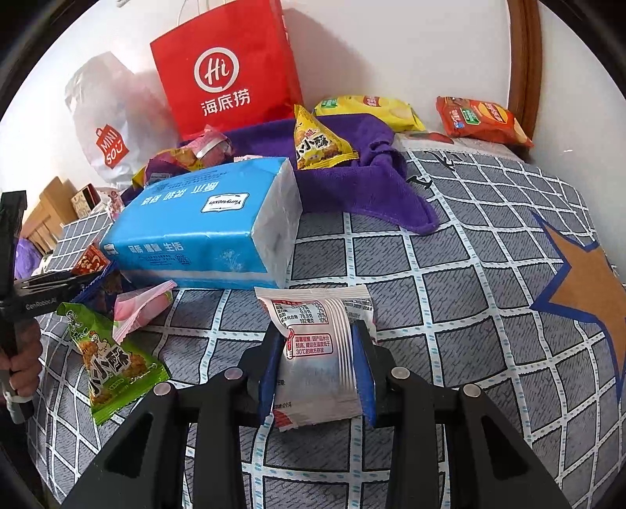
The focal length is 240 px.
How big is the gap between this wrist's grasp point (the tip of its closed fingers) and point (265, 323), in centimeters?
3.4

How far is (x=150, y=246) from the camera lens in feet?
0.42

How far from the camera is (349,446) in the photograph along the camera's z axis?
8.3cm

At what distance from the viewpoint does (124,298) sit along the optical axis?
0.373ft

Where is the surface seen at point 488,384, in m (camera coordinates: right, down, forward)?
(0.085, 0.059, 0.088)

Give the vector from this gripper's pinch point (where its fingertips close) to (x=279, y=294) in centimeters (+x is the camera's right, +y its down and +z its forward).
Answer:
(-2.1, -2.3, -1.0)

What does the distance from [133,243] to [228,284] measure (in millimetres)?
76

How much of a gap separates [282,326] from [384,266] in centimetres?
8.2

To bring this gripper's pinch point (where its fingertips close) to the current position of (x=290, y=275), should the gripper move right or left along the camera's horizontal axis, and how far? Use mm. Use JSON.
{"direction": "left", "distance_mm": 19}

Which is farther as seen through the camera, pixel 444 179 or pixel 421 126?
pixel 421 126

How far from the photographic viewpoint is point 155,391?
0.06 meters

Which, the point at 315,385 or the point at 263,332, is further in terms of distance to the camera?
the point at 263,332

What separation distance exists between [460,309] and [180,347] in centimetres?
17.4

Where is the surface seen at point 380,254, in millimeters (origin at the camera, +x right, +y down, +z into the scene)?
(42, -8, 160)

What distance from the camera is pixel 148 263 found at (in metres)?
0.14

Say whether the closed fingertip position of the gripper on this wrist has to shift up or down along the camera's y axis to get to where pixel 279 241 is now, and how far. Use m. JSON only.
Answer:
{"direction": "up", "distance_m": 0.052}

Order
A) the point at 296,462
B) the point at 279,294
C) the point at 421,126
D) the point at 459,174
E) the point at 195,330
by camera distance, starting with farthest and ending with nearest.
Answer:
the point at 421,126
the point at 459,174
the point at 195,330
the point at 279,294
the point at 296,462

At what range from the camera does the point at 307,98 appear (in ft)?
1.28

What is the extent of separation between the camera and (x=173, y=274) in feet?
0.49

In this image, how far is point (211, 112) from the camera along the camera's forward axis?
1.071 feet

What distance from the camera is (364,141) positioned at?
0.867ft

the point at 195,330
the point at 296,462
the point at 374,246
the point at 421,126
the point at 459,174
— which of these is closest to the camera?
the point at 296,462

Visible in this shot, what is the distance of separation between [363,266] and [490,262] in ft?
0.31

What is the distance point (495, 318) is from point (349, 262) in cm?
10.1

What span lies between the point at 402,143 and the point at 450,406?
1.045ft

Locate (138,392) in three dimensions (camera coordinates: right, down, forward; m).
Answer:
(-0.110, 0.077, 0.101)

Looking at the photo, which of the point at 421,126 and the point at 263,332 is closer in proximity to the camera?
the point at 263,332
